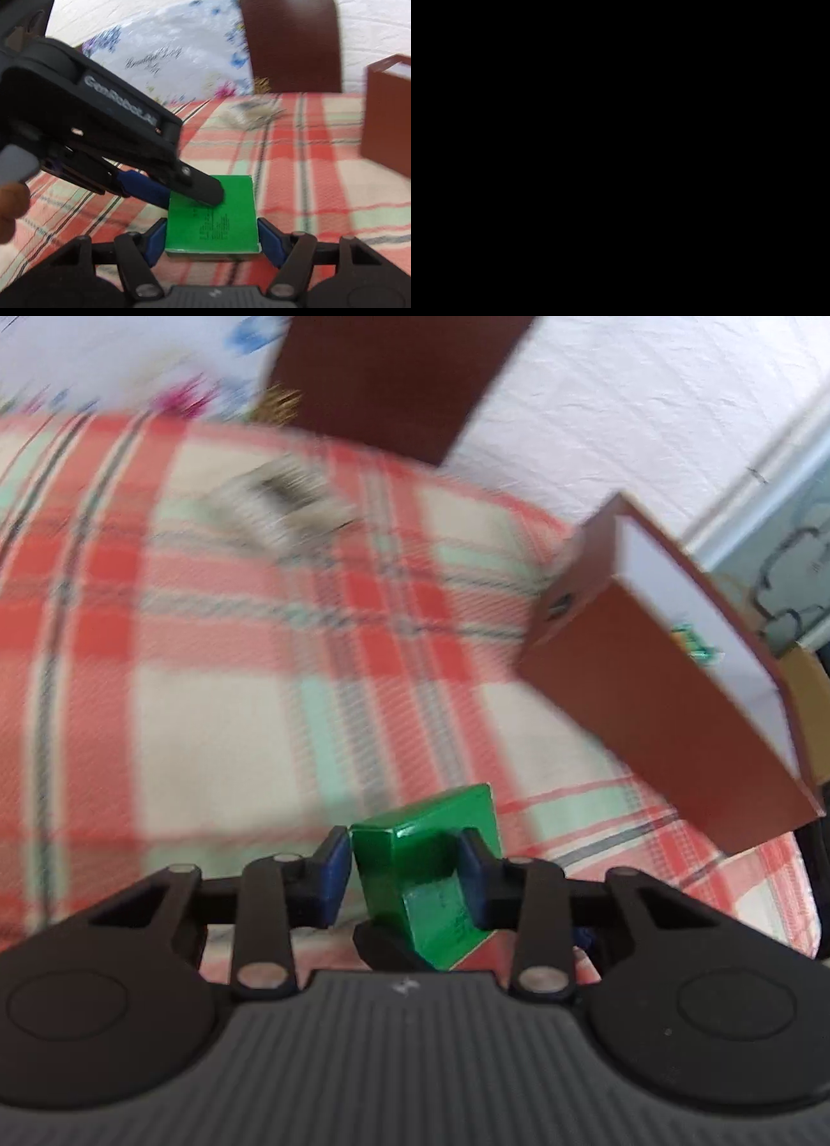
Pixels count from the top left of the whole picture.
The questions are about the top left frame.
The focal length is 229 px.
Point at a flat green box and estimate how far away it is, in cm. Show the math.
Location: (234, 200)
Edges: (168, 214), (256, 214)
Size in pixels = 256 - 168 = 88 px
True size ~ 5.1 cm
Distance from the camera = focal length * true size / size in pixels = 229 * 5.1 / 88 = 13.3 cm
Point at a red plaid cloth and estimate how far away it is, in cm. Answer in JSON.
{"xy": [316, 173], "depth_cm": 22.0}
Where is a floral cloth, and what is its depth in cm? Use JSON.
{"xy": [160, 50], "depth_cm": 48.8}
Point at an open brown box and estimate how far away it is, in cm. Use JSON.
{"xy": [408, 124], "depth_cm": 15.8}
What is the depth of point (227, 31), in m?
0.427
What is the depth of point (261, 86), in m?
0.476
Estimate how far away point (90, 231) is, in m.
0.197
